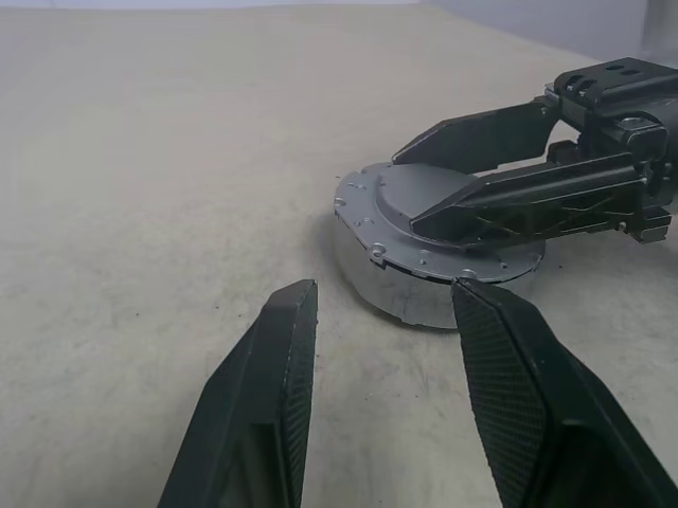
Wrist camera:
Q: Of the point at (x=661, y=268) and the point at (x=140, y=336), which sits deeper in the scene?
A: the point at (x=661, y=268)
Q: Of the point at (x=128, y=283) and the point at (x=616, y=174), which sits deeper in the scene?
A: the point at (x=128, y=283)
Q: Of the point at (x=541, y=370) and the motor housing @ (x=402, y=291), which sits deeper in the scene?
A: the motor housing @ (x=402, y=291)
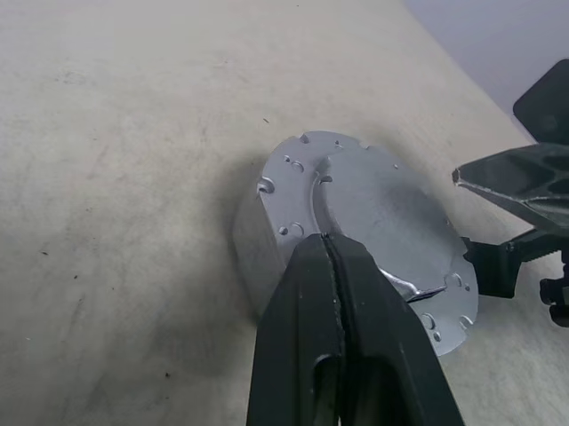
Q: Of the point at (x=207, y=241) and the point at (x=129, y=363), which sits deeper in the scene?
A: the point at (x=207, y=241)
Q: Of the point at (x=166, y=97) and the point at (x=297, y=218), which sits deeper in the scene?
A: the point at (x=166, y=97)
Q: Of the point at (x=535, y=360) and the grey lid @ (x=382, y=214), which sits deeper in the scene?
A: the point at (x=535, y=360)
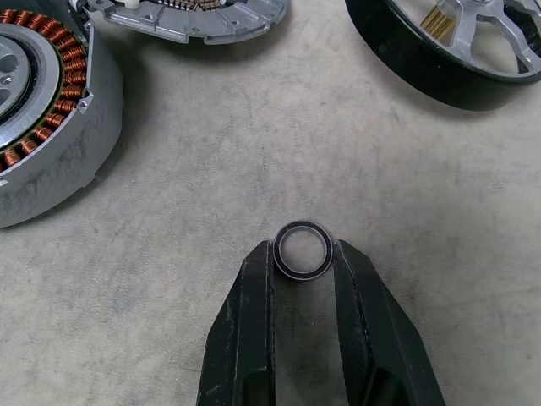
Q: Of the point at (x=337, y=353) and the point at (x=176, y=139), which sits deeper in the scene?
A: the point at (x=176, y=139)
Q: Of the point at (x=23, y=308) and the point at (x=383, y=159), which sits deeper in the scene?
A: the point at (x=383, y=159)
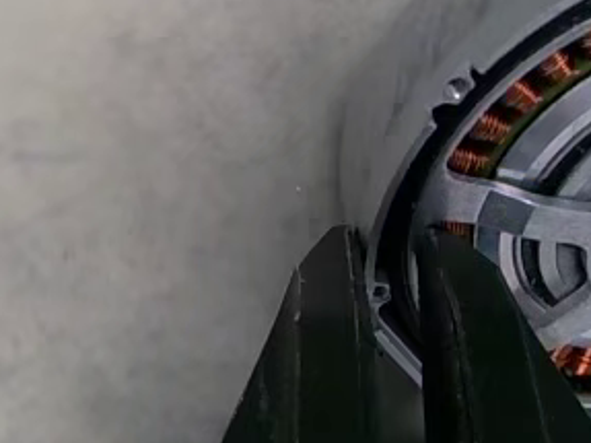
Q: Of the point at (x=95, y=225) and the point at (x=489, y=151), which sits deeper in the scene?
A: the point at (x=95, y=225)
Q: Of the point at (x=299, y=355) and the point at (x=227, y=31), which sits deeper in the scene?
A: the point at (x=227, y=31)
